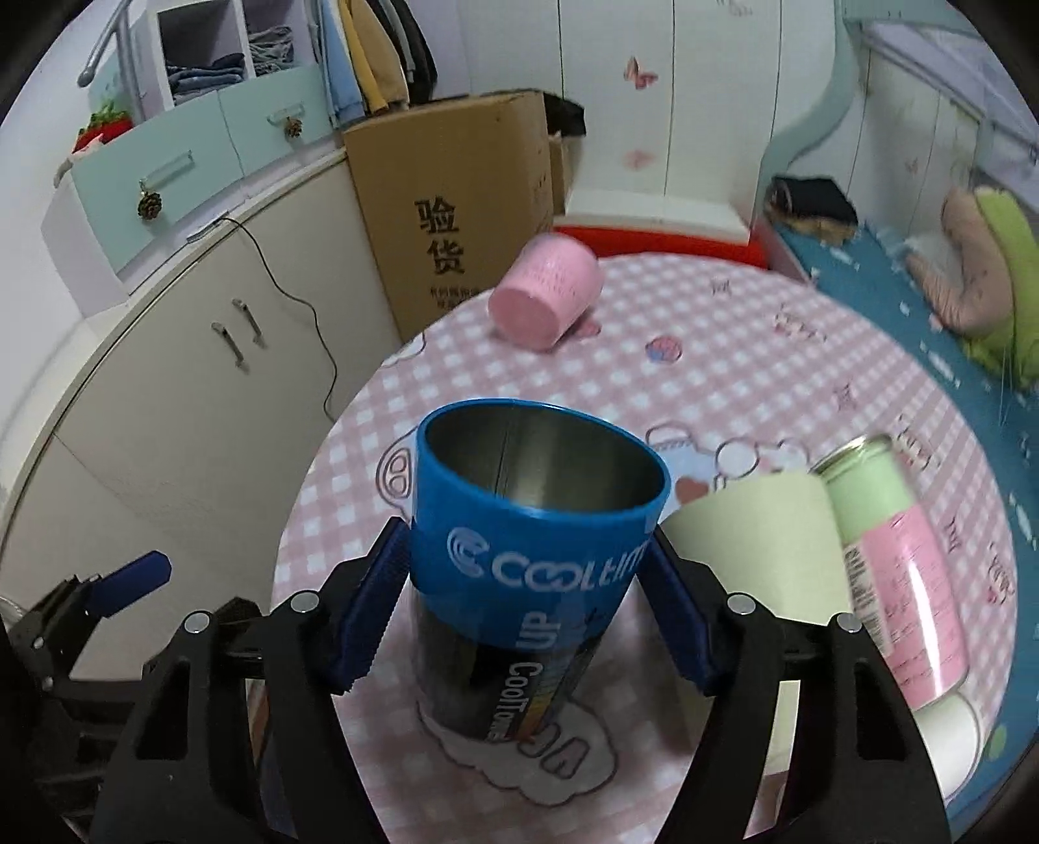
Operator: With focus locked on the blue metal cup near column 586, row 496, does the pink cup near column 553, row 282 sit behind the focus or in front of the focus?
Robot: behind the focus
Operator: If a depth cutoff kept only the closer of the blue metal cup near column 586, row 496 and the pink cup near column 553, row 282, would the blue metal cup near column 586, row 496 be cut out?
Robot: no
